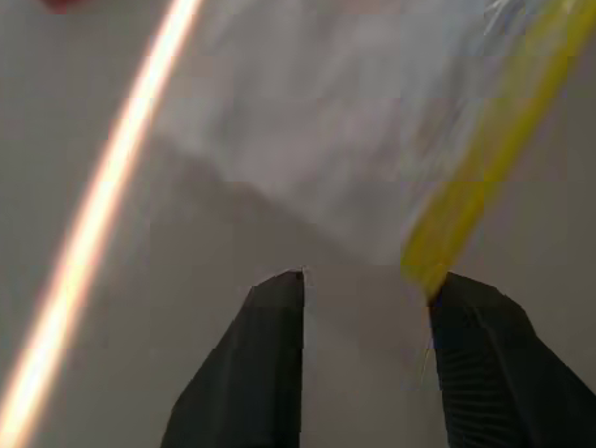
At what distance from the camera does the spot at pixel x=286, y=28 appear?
I'd estimate 250 millimeters.

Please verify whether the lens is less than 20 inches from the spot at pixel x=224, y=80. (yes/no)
Yes.

